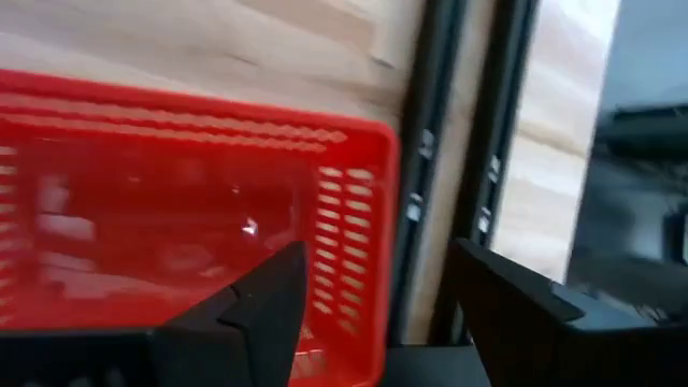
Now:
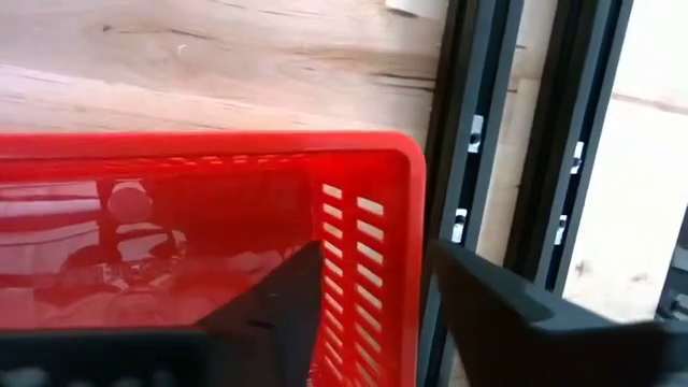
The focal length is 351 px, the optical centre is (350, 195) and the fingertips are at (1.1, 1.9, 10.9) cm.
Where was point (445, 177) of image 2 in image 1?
[407, 176]
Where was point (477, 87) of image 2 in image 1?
[428, 112]
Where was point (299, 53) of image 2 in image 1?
[314, 80]
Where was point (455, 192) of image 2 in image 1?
[414, 184]
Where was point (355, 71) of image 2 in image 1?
[350, 96]
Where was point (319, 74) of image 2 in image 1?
[327, 95]
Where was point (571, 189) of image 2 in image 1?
[491, 192]
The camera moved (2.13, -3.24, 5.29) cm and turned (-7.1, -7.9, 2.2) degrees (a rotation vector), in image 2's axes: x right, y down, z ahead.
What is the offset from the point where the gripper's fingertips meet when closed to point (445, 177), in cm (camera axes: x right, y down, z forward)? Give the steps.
In image 1: (407, 176)
Lens distortion: small
Corrected for the turn = (407, 176) rotated by (7.1, 7.9, -2.2) degrees = (458, 127)
Shift in y = 127 - 177 = -50 px
Pixels from centre = 127 - 195 = -68 px
Depth = (focal length · move down - pixels from centre · move ahead) / shift = (351 · (-3.24) - (-68) · 5.29) / (-50) = (-1137.24 - (-359.72)) / (-50) = -777.52 / (-50) = 15.6 cm
Right of the camera = (x - centre x) · depth / focal length = (445 - 350) · 15.6 / 351 = 4.2 cm
Down from the camera = (y - centre y) · depth / focal length = (177 - 195) · 15.6 / 351 = -0.8 cm
From the fingertips = (right, down, depth) - fingertips = (4.2, -0.8, 15.6) - (1.1, 1.9, 10.9) = (3.1, -2.7, 4.7) cm
Would closing now pinch that exact spot? no
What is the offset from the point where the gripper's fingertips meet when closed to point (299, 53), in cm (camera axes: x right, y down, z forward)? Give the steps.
In image 1: (314, 80)
Lens distortion: small
Corrected for the turn = (314, 80) rotated by (7.1, 7.9, -2.2) degrees = (357, 31)
Shift in x = 357 - 299 = 58 px
Pixels from centre = 357 - 350 = 7 px
Depth = (focal length · move right - pixels from centre · move ahead) / shift = (351 · 2.13 - 7 · 5.29) / 58 = (747.63 - 37.03) / 58 = 710.6 / 58 = 12.3 cm
Right of the camera = (x - centre x) · depth / focal length = (299 - 350) · 12.3 / 351 = -1.8 cm
Down from the camera = (y - centre y) · depth / focal length = (53 - 195) · 12.3 / 351 = -5.0 cm
From the fingertips = (right, down, depth) - fingertips = (-1.8, -5.0, 12.3) - (1.1, 1.9, 10.9) = (-2.9, -6.9, 1.4) cm
Would closing now pinch that exact spot? no
